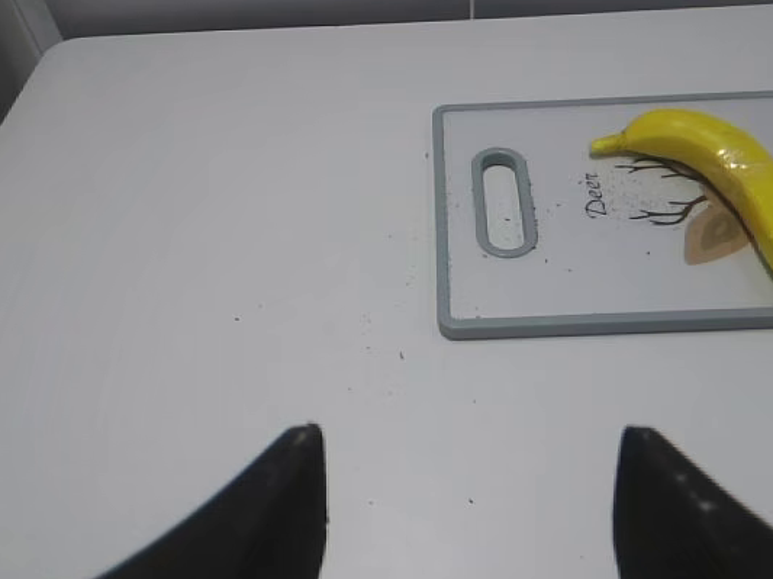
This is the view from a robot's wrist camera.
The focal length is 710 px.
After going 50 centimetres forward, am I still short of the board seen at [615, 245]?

no

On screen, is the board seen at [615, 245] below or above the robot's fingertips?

above

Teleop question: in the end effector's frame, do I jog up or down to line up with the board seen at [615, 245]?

down

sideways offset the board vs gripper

9.9 centimetres right

